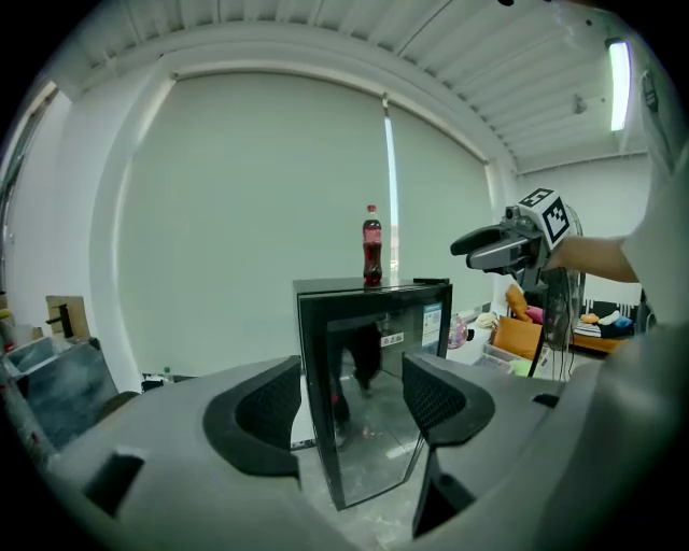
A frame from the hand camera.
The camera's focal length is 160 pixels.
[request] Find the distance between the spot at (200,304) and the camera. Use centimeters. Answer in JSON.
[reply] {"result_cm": 65.7}
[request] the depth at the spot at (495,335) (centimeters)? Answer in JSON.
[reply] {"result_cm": 131.6}
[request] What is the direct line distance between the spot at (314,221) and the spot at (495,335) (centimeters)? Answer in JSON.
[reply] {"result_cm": 202.7}
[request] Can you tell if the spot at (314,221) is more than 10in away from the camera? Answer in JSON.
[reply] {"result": true}
